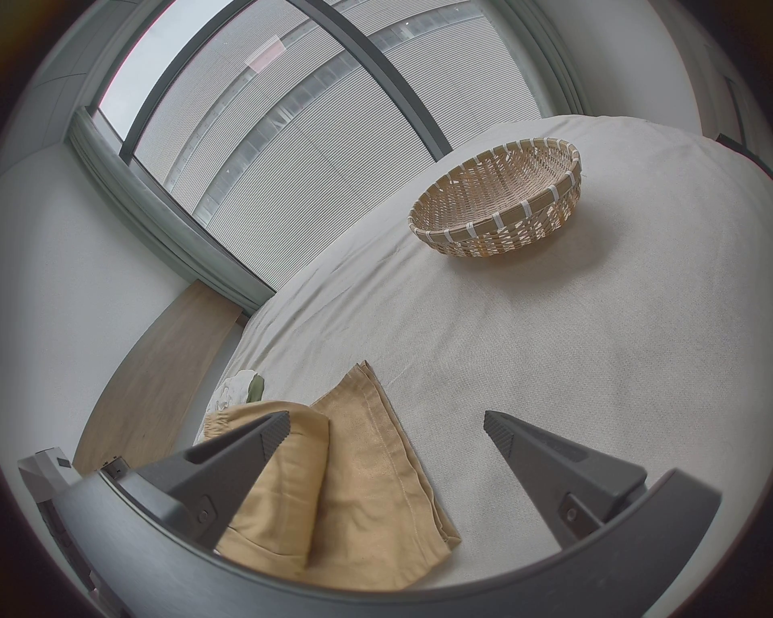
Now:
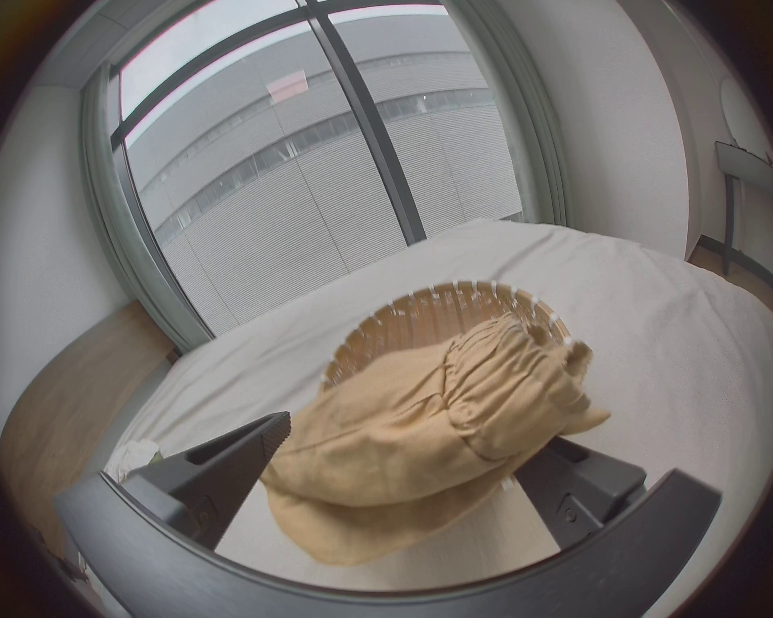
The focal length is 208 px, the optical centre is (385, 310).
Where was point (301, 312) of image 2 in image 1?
[357, 235]
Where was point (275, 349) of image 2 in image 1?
[346, 262]
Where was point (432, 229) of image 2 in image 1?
[457, 142]
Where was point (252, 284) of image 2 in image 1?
[300, 232]
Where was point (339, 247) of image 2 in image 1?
[373, 178]
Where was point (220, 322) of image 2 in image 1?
[278, 279]
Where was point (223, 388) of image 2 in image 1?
[307, 304]
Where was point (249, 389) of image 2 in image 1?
[334, 291]
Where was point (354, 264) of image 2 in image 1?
[390, 191]
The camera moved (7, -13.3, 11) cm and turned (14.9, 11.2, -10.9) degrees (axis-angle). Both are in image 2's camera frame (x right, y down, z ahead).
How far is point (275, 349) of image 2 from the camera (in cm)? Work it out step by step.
Match in image 1: (346, 262)
Lens distortion: too large to triangulate
Depth ≈ 55.0 cm
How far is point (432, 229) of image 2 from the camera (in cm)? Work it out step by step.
Match in image 1: (457, 142)
Lens distortion: too large to triangulate
Depth ≈ 102.0 cm
